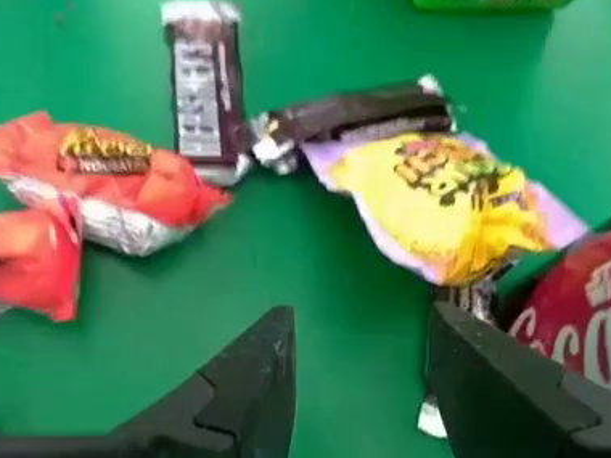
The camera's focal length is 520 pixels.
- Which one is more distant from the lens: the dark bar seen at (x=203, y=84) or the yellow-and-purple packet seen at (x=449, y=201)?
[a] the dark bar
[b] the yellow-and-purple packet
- [a] the dark bar
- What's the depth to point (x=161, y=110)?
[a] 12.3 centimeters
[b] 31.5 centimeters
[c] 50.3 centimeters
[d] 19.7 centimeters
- [d] 19.7 centimeters
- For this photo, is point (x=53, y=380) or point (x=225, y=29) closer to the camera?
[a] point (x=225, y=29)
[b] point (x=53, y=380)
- [b] point (x=53, y=380)
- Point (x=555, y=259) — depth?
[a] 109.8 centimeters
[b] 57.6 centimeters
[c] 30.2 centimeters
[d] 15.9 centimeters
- [d] 15.9 centimeters
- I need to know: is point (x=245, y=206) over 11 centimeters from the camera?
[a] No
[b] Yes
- [b] Yes
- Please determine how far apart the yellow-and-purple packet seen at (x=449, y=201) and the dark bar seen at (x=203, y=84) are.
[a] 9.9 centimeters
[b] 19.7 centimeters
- [a] 9.9 centimeters
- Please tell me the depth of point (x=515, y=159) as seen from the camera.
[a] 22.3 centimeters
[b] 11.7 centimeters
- [a] 22.3 centimeters
